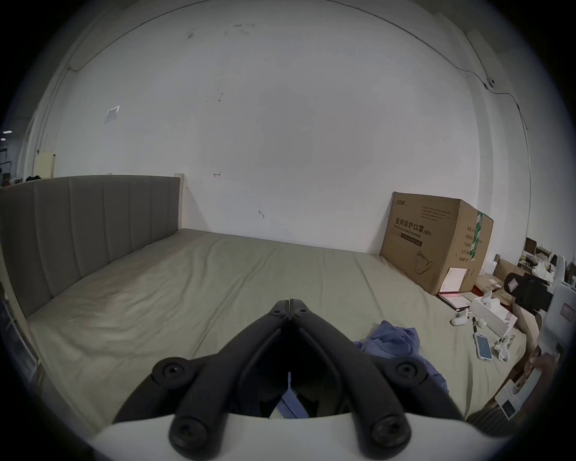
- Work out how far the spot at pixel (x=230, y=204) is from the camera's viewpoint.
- approximately 1077 mm
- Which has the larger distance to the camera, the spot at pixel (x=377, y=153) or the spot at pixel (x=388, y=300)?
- the spot at pixel (x=377, y=153)
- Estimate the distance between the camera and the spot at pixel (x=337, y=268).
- approximately 838 mm
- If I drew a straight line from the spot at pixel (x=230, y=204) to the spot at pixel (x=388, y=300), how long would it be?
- approximately 1037 mm
